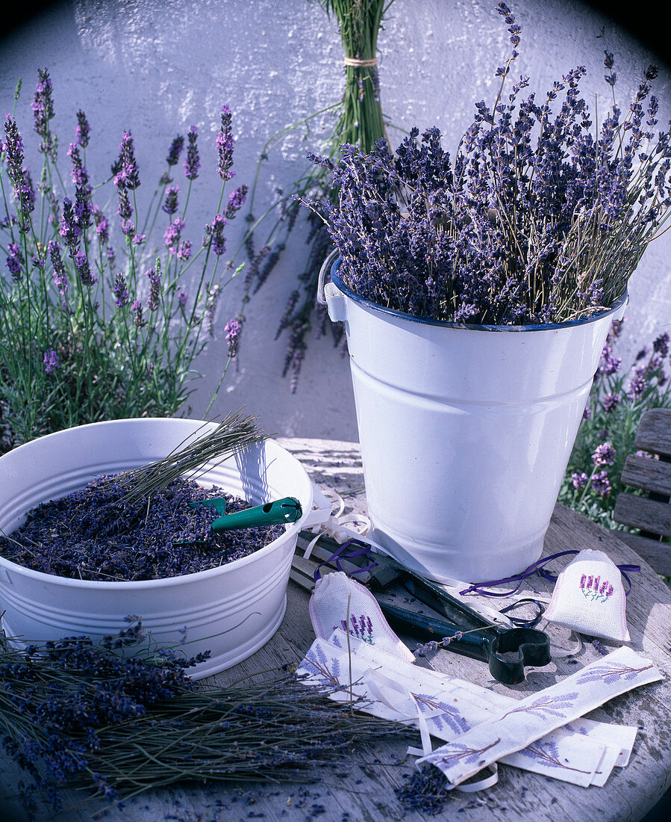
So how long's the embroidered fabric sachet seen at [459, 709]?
285 mm
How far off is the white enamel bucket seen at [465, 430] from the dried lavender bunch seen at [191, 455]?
278 mm
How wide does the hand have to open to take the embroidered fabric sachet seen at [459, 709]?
69 mm
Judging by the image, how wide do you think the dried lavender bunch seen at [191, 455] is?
33 mm
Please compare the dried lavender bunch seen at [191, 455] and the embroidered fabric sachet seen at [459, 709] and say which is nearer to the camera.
the embroidered fabric sachet
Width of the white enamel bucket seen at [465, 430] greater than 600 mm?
no
